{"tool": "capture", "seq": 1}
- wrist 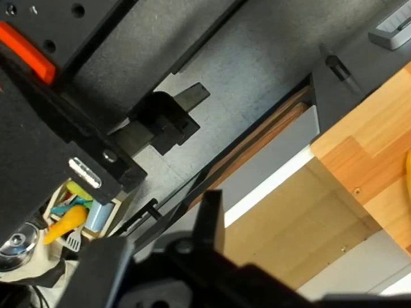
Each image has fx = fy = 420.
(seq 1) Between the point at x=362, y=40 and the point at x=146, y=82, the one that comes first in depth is the point at x=146, y=82.
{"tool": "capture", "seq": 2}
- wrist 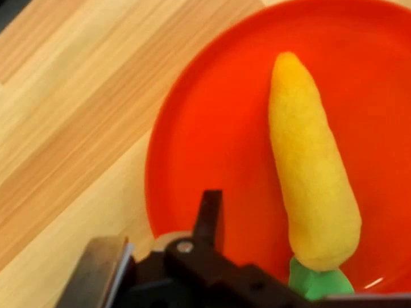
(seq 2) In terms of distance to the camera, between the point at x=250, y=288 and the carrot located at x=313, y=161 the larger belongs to the carrot located at x=313, y=161.
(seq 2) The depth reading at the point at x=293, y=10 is 19.4 centimetres.
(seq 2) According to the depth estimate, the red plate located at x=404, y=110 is 21.4 centimetres from the camera.
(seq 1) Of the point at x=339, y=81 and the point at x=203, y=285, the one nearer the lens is the point at x=203, y=285.
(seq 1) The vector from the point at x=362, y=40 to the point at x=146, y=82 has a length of 44.6 centimetres.
